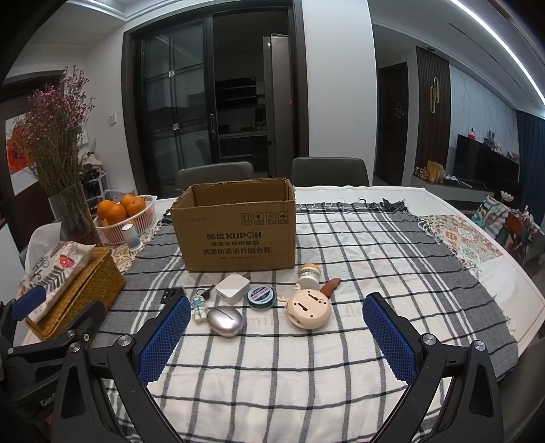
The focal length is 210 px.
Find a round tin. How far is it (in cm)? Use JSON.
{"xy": [261, 297], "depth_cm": 34.1}
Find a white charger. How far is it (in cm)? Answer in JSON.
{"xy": [233, 288], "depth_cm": 35.5}
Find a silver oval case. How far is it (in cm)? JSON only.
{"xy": [226, 321], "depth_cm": 28.9}
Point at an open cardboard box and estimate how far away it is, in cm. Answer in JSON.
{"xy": [238, 232], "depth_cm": 36.7}
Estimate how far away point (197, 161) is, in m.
1.65
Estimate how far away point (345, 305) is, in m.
0.34
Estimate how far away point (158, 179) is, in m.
1.71
